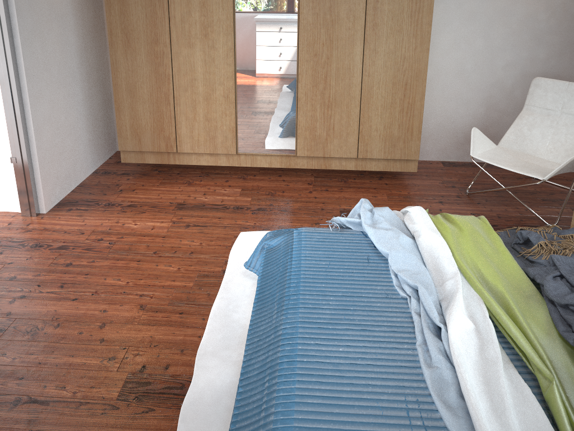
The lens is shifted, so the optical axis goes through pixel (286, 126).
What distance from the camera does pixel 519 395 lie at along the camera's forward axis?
140cm

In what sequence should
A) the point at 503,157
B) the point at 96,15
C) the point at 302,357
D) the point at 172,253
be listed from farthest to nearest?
the point at 96,15
the point at 503,157
the point at 172,253
the point at 302,357

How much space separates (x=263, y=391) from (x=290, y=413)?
148mm

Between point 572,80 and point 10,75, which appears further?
point 572,80

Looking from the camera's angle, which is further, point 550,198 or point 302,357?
point 550,198

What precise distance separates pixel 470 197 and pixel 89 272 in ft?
8.21

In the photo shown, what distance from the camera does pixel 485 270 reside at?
6.30 feet

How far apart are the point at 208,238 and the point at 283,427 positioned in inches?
63.2

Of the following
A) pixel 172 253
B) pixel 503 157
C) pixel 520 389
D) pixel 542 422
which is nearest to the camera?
pixel 542 422

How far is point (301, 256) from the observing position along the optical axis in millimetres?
2144

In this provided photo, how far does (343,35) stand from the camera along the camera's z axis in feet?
10.8

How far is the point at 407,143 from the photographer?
11.4 ft

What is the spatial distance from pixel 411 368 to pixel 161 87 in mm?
2530

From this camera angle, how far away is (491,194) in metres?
3.50

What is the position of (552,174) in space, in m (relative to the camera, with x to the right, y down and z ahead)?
(1.59, 0.28, 2.92)

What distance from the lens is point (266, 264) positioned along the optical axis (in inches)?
87.7

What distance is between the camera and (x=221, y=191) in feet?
11.5

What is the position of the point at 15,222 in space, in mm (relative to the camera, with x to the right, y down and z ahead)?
(-1680, 592, 3026)

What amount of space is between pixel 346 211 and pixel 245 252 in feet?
2.69

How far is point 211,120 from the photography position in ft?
11.5

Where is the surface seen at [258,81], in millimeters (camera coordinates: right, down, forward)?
(-202, -318, 3418)

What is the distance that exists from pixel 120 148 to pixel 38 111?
0.70 m

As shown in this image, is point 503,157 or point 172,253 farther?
point 503,157
